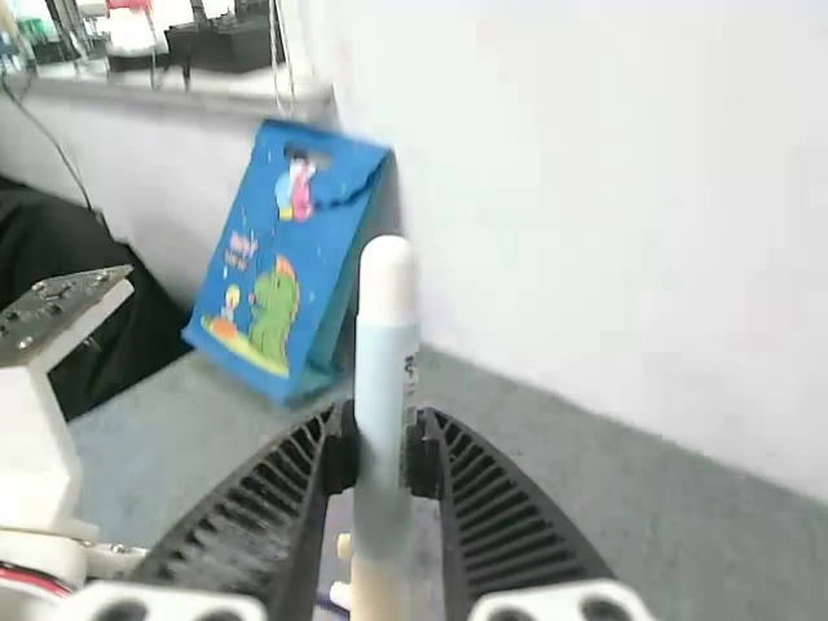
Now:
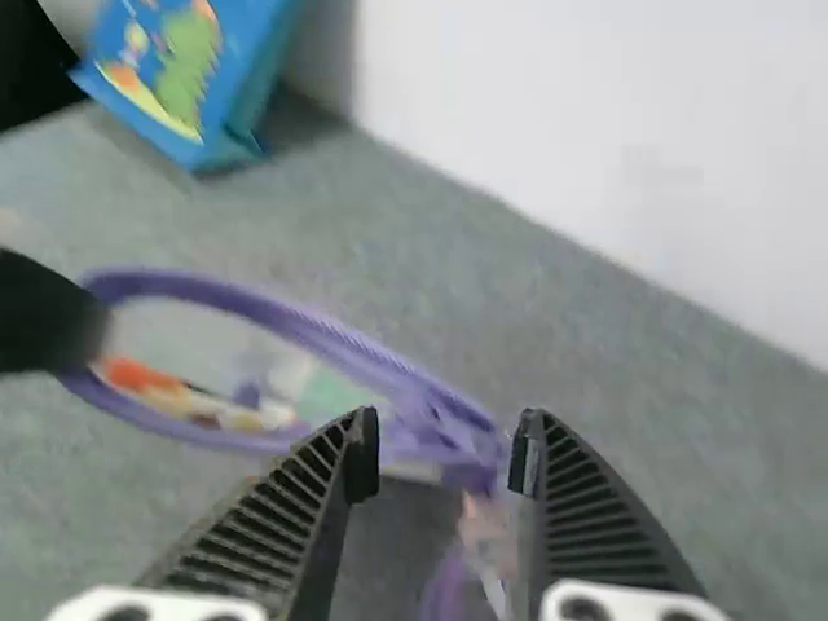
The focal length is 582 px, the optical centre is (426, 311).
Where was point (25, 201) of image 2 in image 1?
[145, 445]
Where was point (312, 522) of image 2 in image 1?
on the gripper
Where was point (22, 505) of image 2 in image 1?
out of view
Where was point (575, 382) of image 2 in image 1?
[653, 565]
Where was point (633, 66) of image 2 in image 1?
[642, 271]
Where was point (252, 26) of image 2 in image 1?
[325, 281]
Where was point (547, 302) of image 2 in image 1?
[612, 483]
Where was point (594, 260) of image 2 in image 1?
[650, 436]
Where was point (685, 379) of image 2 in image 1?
[763, 549]
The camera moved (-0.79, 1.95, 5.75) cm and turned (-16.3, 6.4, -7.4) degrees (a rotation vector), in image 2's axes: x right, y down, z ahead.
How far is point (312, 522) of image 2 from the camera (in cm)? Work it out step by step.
Same point in image 1: it moves with the camera, so can't triangulate
Estimated depth ≈ 9.1 cm
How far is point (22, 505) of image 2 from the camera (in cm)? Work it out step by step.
Same point in image 1: out of view, so can't triangulate
Estimated depth ≈ 30.5 cm
